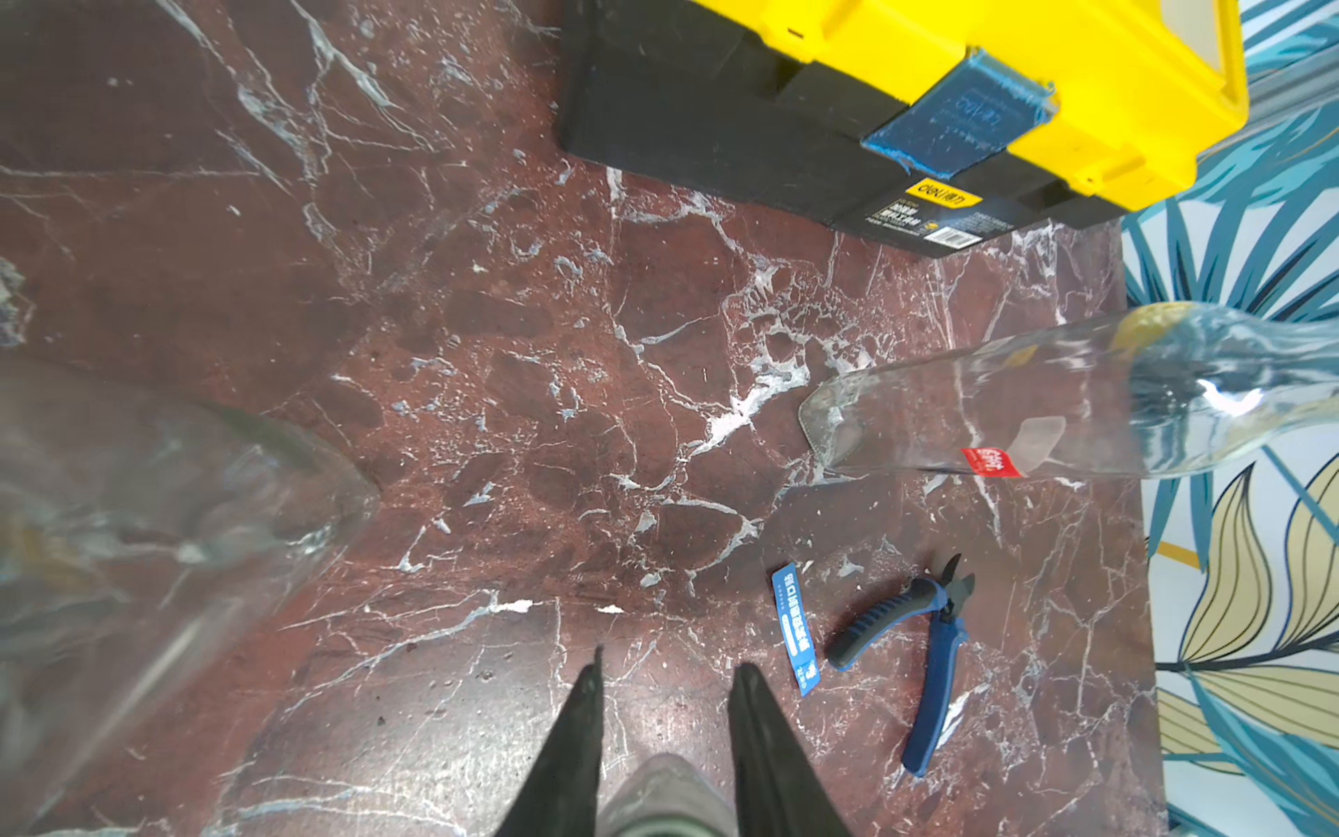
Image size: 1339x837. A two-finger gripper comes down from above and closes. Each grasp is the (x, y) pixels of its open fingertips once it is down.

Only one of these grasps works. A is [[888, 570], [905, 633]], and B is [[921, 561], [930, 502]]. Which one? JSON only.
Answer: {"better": "A", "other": "misses"}

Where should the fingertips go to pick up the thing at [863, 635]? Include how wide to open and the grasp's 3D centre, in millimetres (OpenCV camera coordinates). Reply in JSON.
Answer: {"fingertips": [[919, 621], [930, 559]], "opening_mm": 46, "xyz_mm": [201, 127, 368]}

